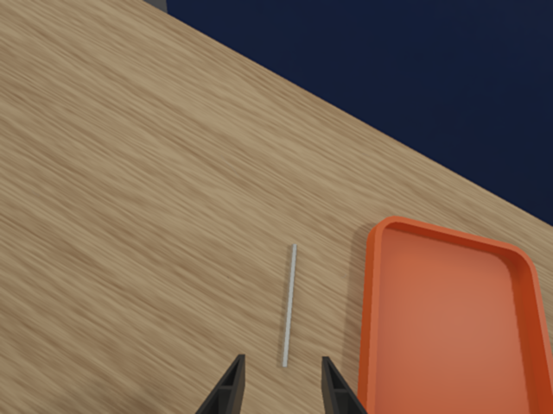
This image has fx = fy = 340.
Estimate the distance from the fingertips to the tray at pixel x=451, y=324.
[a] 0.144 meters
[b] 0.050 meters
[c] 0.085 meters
[a] 0.144 meters
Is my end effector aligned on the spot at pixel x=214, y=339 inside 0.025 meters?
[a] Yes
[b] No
[b] No
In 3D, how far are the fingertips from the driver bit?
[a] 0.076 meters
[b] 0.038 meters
[a] 0.076 meters
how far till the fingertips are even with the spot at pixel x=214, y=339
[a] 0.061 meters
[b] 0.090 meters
[a] 0.061 meters
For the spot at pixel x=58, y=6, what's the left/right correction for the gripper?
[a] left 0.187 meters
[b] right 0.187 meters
[a] left 0.187 meters
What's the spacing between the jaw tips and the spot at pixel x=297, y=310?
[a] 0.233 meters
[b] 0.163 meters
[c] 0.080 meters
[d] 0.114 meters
[c] 0.080 meters
